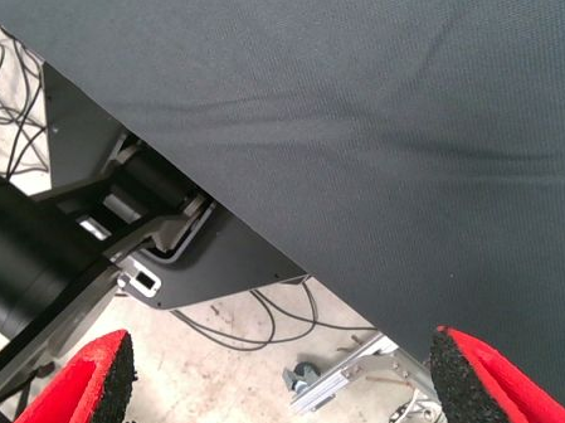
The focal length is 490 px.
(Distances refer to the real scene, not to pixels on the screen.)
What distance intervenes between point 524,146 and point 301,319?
128.1cm

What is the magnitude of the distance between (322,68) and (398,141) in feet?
0.125

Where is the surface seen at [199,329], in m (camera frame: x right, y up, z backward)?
(-0.266, -0.377, -1.526)

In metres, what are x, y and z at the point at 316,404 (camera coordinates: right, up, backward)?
(0.093, -0.534, -1.333)

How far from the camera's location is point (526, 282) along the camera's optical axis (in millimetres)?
188

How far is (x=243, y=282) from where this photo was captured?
37.99 inches

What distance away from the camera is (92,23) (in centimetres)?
19.4

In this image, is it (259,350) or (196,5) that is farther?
(259,350)

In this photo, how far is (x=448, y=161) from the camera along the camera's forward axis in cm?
17.9

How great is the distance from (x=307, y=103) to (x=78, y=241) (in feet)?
1.306

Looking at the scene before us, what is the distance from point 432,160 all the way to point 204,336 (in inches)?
56.98

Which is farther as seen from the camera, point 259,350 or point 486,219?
point 259,350

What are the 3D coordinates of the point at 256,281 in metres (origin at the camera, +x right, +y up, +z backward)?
(-0.054, -0.139, -0.959)

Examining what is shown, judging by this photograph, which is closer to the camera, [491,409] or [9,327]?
[491,409]

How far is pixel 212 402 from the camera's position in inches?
64.39

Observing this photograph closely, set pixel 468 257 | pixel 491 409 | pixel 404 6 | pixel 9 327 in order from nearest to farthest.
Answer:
1. pixel 491 409
2. pixel 404 6
3. pixel 468 257
4. pixel 9 327

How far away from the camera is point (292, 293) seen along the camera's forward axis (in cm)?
138.5

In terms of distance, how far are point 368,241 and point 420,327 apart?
0.045 meters

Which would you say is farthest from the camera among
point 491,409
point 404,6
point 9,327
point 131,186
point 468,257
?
point 131,186

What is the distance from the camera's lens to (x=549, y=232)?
179mm

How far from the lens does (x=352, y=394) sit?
1.459 meters

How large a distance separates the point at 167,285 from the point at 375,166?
886mm

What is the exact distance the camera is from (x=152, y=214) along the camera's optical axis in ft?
2.559
